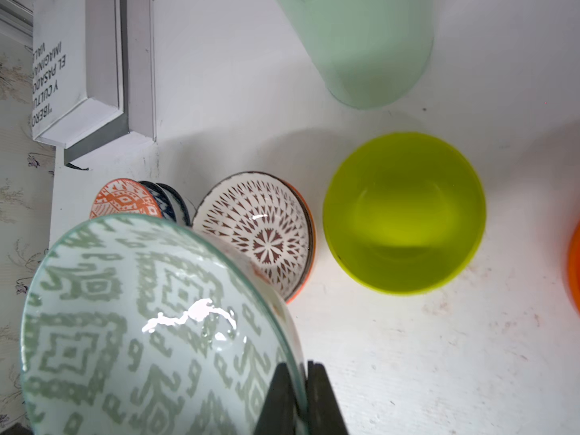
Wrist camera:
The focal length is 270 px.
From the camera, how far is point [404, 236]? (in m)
0.229 meters
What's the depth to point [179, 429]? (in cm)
12.0 centimeters
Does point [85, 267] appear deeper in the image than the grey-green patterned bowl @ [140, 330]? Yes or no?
no
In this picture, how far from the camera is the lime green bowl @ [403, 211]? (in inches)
9.1 inches
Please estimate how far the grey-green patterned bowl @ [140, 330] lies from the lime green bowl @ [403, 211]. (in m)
0.206 meters
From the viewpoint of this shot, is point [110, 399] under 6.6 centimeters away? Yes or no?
no
